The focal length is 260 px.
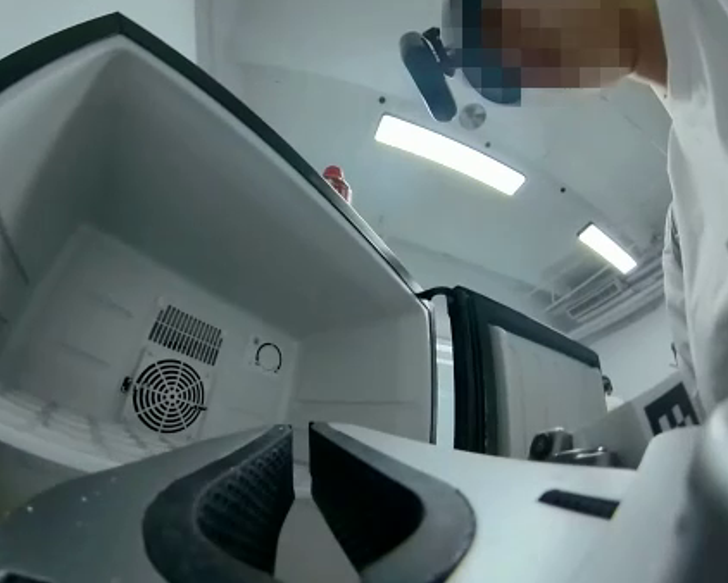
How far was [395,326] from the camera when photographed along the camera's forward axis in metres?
0.324

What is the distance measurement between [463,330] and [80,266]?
0.414m

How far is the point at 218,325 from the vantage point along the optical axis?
289 millimetres

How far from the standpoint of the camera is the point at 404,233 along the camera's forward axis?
10.092 ft

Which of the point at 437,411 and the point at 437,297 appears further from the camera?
the point at 437,297

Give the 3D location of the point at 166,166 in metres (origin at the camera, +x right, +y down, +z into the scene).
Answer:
(-0.138, -0.094, 0.142)

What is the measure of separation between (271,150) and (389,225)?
2.931m

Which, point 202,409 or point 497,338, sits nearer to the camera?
point 202,409

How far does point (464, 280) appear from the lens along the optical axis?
3.430 meters

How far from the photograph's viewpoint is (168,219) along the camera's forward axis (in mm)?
187

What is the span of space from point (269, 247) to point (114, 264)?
0.577ft

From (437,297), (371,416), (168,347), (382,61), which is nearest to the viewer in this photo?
(168,347)

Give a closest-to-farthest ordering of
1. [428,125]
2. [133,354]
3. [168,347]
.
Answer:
[133,354]
[168,347]
[428,125]

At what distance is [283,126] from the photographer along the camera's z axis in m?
1.991

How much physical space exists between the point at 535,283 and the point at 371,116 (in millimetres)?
3269

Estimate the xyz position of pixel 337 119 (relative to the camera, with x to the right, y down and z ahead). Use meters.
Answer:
(-0.162, -1.450, 1.968)

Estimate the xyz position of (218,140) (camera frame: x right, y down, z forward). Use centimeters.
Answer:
(-8.8, -9.9, 13.3)

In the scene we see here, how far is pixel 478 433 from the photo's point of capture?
23.1 cm

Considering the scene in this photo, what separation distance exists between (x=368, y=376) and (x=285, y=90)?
2307 mm

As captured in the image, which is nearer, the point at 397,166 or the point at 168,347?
the point at 168,347

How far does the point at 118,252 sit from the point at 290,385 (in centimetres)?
29.2

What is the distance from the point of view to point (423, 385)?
27.5cm

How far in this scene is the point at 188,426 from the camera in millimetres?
218
